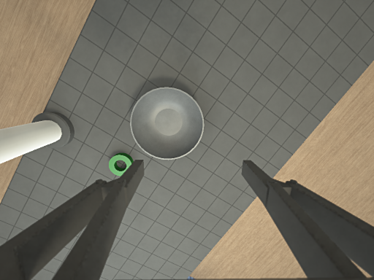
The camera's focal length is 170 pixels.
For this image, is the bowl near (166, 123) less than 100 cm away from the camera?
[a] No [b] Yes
[b] Yes
